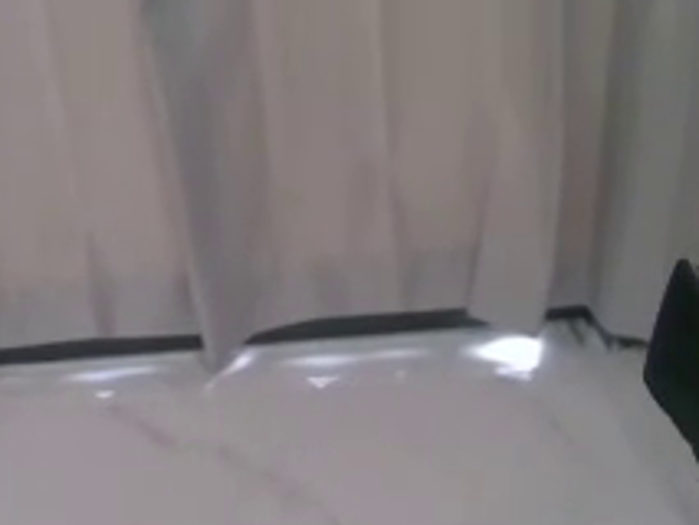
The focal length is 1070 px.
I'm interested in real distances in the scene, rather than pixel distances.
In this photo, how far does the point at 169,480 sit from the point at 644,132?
2.242 feet

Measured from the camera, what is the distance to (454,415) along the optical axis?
51.89 inches

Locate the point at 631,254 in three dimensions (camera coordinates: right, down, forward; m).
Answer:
(0.337, -0.008, 1.383)

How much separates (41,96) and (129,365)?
1.252 ft

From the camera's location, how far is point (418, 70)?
4.229ft

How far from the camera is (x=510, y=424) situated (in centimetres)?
130.1

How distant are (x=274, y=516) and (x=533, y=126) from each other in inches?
21.52

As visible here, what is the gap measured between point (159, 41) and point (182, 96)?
7.0 centimetres

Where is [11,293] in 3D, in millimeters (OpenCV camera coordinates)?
(-446, 40, 1359)

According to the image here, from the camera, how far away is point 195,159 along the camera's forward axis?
1.25m

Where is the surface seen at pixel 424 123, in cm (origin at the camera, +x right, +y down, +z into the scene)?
(8.4, -16.6, 132.4)

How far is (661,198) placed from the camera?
134.6 cm

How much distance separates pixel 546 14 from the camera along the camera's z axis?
125.1cm

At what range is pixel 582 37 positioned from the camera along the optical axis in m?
1.27

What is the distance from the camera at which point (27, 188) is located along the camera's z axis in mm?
1289

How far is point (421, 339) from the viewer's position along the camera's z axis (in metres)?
1.45

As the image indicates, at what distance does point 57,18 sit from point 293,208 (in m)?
0.38
